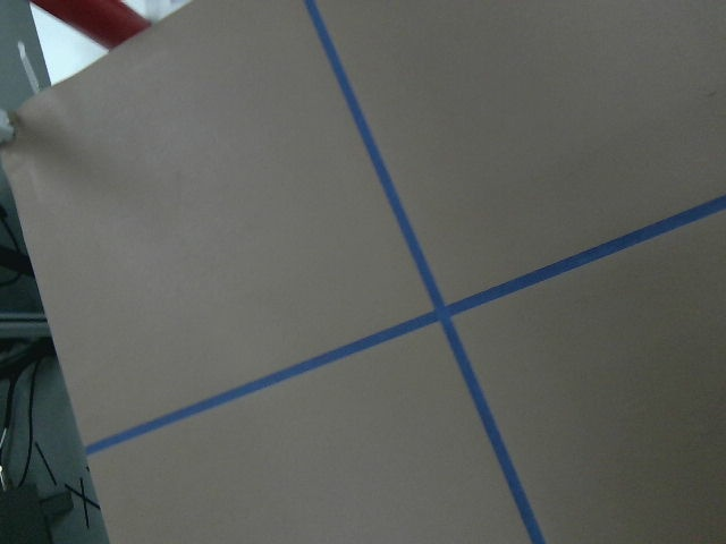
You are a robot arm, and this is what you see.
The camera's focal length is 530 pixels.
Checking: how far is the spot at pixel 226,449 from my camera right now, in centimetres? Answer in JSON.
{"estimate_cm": 49.4}
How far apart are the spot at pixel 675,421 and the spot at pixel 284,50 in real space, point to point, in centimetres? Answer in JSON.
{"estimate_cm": 46.2}
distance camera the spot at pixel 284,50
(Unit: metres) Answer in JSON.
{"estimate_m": 0.506}
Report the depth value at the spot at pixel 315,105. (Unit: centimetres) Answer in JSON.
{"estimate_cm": 49.3}
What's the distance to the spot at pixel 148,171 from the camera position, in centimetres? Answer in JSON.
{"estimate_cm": 54.0}
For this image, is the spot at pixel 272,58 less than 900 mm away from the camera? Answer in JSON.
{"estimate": true}
